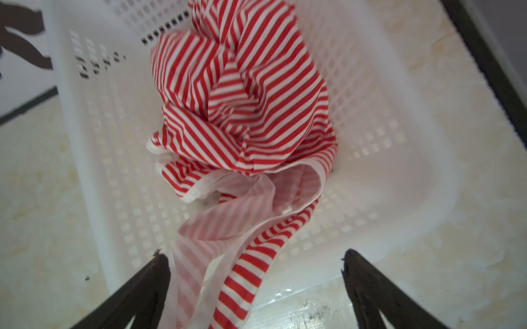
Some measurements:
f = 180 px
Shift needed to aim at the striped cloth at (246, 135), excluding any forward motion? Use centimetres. left 1.4 / up 2.3
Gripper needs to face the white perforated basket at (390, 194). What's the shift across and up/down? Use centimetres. right 10.0 / up 0.3
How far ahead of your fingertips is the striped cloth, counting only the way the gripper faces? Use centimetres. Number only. 12.1
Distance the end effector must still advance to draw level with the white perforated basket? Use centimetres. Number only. 5.2
